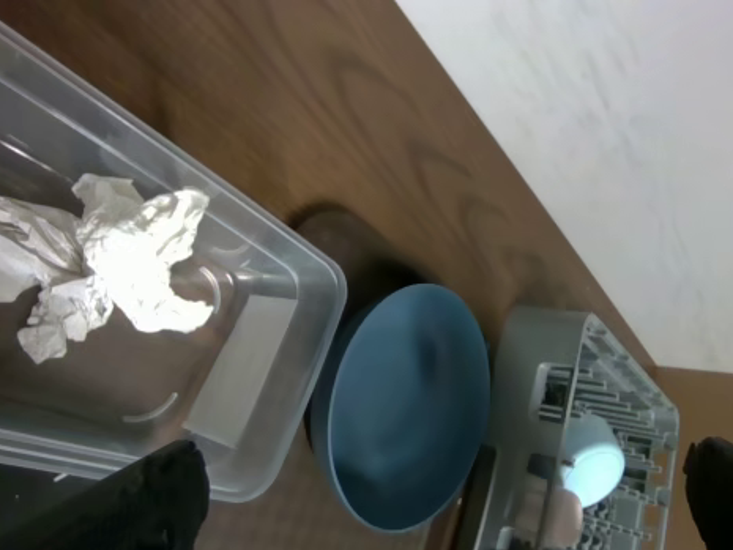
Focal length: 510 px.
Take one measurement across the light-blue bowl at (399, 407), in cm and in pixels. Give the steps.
True size ≈ 19.7 cm
Edges: (361, 518), (444, 289)
Size in the image = √((444 - 361)² + (518 - 289)²) = 244 px
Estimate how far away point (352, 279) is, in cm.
42.4
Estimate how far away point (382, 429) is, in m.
0.458
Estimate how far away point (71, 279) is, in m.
0.238
